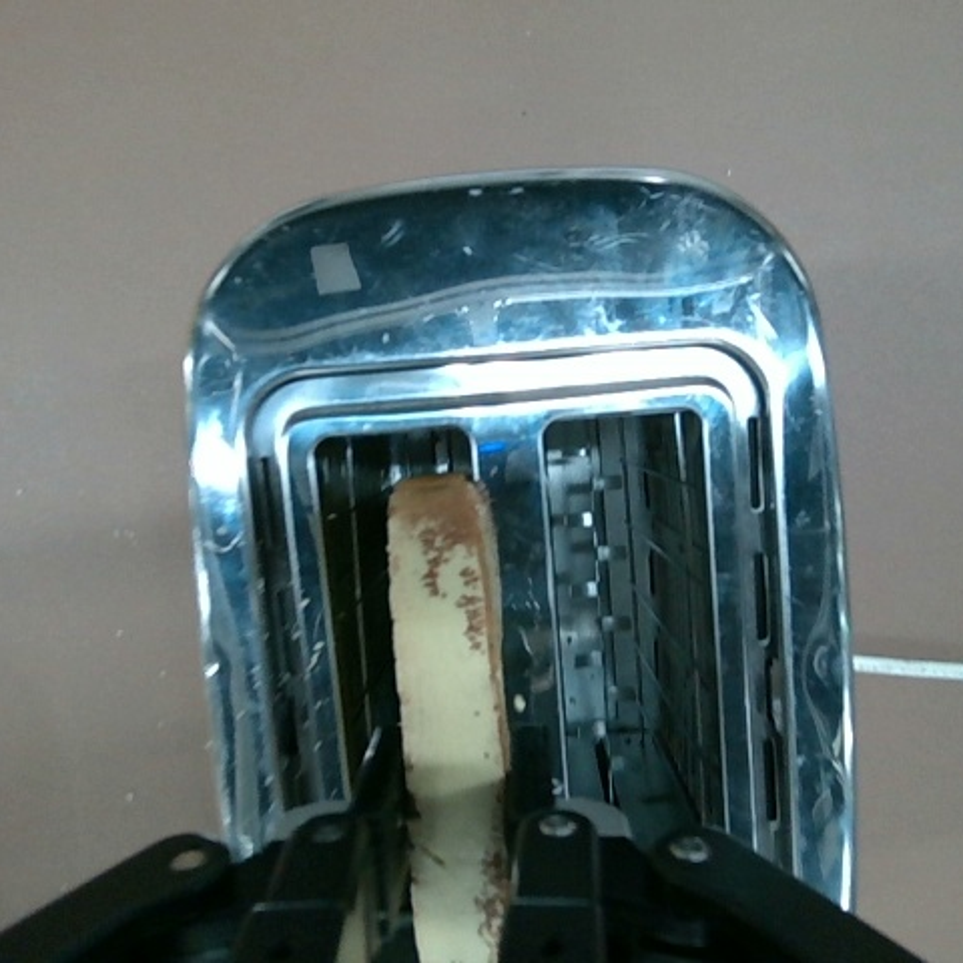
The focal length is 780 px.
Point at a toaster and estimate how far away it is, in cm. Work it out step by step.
Pixel: (592, 342)
Endpoints: (198, 562), (841, 532)
Size in the image = √((841 - 198)² + (562 - 532)²) = 644 px
Actual size ≈ 14.7 cm
Distance = focal length · actual size / size in the image = 780 · 14.7 / 644 = 17.8 cm
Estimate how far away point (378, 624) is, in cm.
19.8
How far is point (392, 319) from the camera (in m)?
0.171
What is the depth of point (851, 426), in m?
0.349
